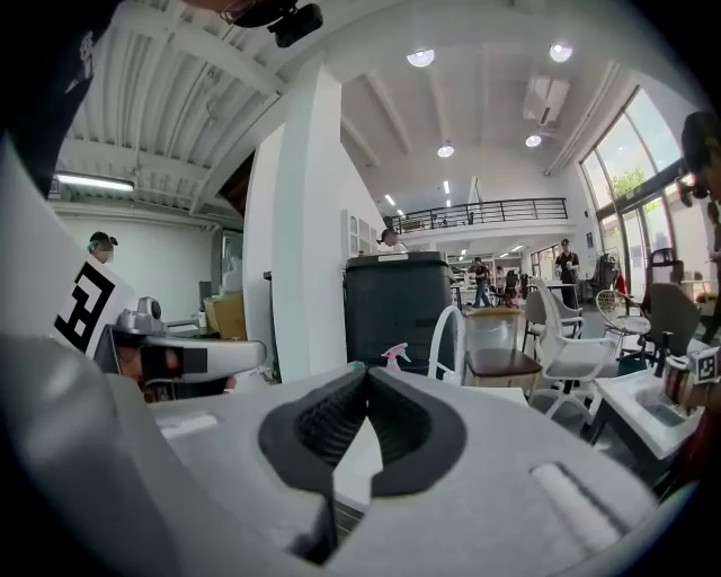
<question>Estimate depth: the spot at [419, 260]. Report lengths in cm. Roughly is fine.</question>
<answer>70</answer>
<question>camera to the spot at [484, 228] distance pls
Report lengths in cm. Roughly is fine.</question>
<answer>450</answer>
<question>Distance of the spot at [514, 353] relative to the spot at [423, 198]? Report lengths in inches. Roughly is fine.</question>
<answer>251</answer>
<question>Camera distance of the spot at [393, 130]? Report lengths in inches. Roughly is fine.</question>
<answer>158</answer>
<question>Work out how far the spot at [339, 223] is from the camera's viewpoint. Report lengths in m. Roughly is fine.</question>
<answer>0.80</answer>
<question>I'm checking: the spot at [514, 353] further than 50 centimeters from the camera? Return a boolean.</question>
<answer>True</answer>
